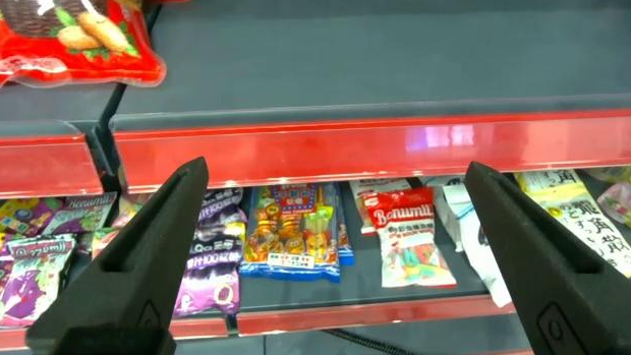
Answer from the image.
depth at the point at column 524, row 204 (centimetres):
10
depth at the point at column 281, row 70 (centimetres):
24
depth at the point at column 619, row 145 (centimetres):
23
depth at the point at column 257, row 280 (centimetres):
35
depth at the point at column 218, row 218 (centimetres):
40
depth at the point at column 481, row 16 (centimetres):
29
